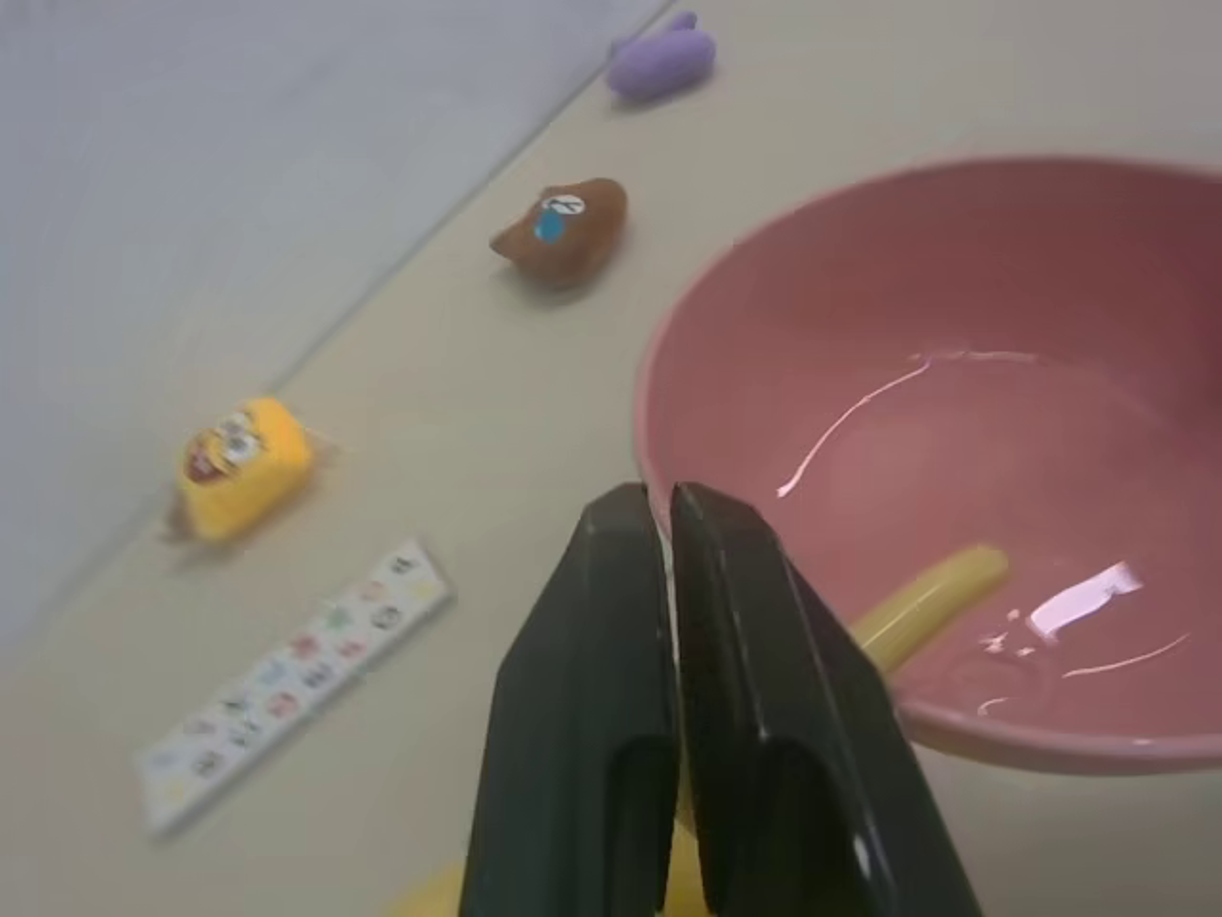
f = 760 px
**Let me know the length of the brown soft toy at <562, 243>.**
0.093 m.

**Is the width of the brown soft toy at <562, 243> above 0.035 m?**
Yep.

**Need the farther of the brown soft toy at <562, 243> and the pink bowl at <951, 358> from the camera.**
The brown soft toy.

